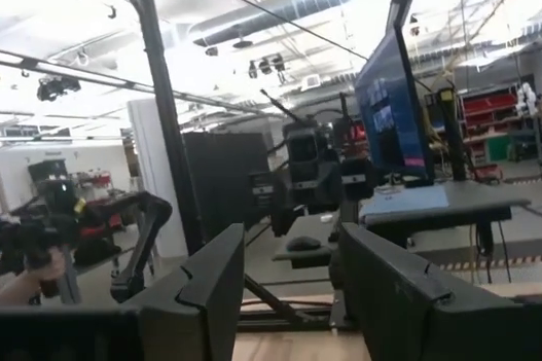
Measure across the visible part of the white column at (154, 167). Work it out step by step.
Physical size ≈ 192.5 cm
Edges: (140, 100), (173, 256)
Apparent size = √((173 - 140)² + (256 - 100)²) = 159 px
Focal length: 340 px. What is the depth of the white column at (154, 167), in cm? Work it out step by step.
Depth = focal length × physical size / apparent size = 340 × 192.5 / 159 = 411.6 cm
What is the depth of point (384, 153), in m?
1.208
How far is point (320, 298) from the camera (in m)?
0.906
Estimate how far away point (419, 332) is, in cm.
6.7
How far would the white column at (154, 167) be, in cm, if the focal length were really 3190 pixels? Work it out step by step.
Depth = focal length × physical size / apparent size = 3190 × 192.5 / 159 = 3862.1 cm
